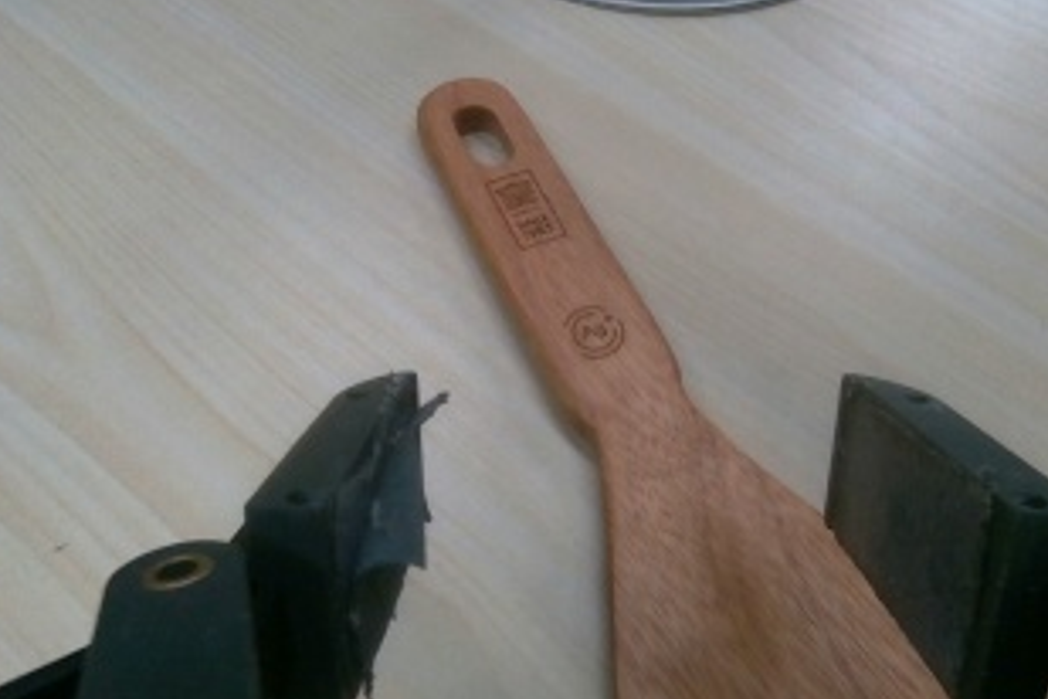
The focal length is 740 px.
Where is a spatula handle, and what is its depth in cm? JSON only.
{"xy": [571, 296], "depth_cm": 14.6}
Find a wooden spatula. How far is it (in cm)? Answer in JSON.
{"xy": [778, 687], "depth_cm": 11.7}
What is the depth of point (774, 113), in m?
0.188
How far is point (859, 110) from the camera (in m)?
0.190
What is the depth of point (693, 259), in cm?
16.5
